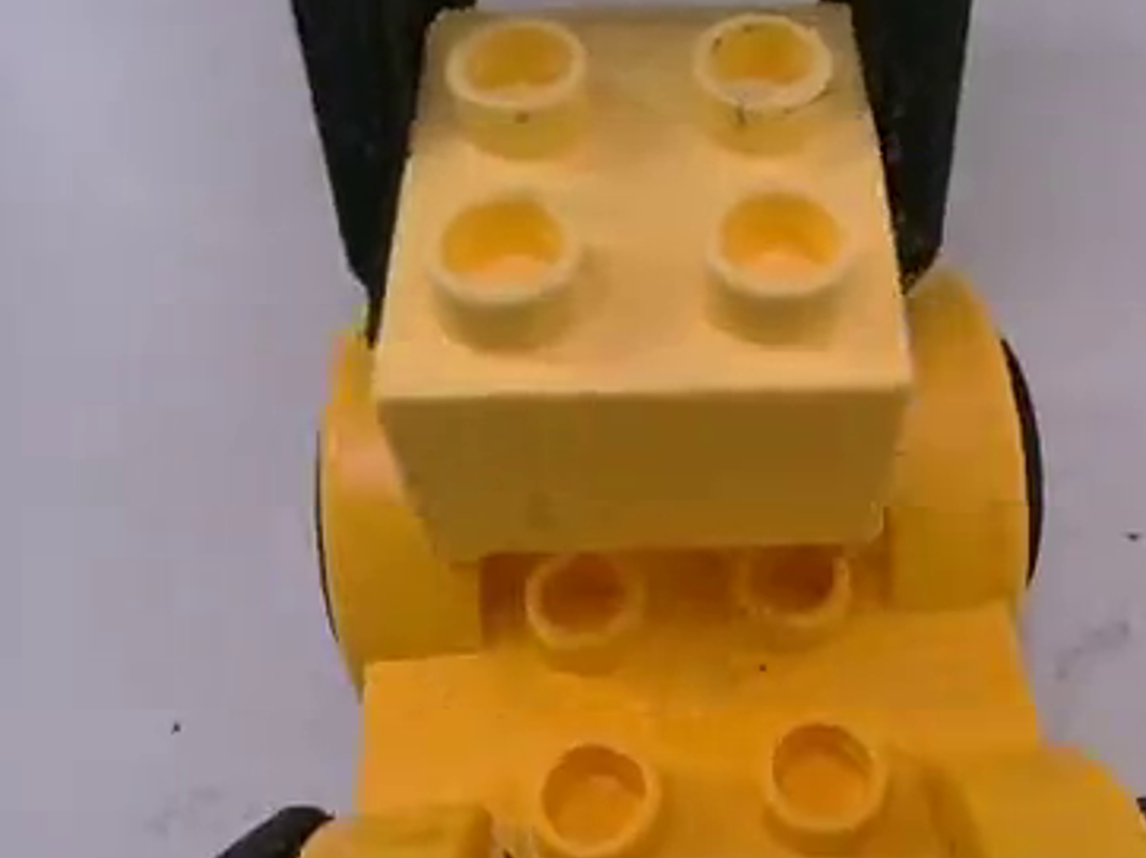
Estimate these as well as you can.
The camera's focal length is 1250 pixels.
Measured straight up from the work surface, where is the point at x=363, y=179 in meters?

About 0.050 meters

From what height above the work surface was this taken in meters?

About 0.108 meters

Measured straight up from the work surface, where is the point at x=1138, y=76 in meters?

About 0.000 meters

